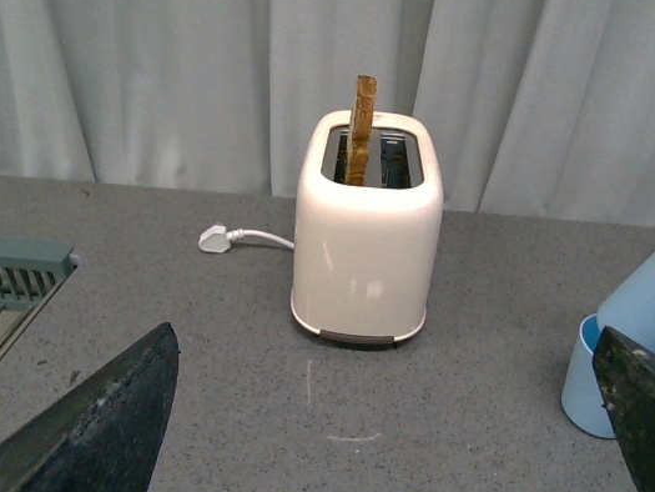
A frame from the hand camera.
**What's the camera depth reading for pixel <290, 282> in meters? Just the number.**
0.568

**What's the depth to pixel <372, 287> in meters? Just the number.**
0.439

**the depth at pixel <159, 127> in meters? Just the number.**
0.718

